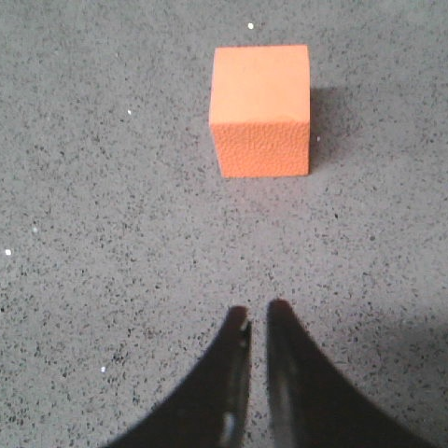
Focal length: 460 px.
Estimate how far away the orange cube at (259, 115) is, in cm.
29.8
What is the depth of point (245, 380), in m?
0.079
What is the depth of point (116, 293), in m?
0.285
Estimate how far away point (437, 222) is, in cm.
29.2
